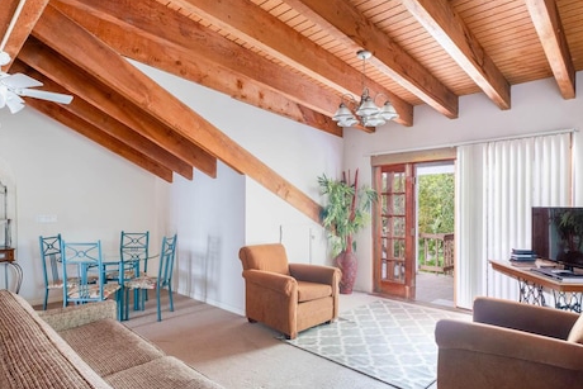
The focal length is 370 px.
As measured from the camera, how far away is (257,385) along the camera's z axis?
2.72 meters

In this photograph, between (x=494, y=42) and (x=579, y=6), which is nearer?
(x=579, y=6)

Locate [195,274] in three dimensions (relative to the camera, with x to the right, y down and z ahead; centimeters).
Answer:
(-145, 122, 553)

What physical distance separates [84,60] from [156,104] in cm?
74

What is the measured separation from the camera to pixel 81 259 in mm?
5198

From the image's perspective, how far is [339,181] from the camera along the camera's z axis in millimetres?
5813

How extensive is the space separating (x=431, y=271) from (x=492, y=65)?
485cm

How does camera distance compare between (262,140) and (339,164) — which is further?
(339,164)

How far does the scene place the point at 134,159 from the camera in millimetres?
6003

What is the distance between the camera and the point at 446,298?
17.9 feet

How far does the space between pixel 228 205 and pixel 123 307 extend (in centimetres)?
182

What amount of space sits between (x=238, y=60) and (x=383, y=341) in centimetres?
311

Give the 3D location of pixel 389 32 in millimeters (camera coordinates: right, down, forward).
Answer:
(852, -1398, 3292)

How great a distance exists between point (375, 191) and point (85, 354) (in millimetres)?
4543

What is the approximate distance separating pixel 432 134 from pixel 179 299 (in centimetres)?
434

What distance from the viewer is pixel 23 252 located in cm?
500

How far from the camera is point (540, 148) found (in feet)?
13.7

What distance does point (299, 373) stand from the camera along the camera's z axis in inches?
116

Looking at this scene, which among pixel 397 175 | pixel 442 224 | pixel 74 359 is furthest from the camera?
pixel 442 224

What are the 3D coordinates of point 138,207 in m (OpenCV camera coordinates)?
(-2.53, 0.22, 6.13)

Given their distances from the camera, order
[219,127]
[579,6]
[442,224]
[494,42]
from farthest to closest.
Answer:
[442,224] → [219,127] → [494,42] → [579,6]

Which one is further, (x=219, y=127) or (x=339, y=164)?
(x=339, y=164)

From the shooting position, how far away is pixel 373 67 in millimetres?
4072
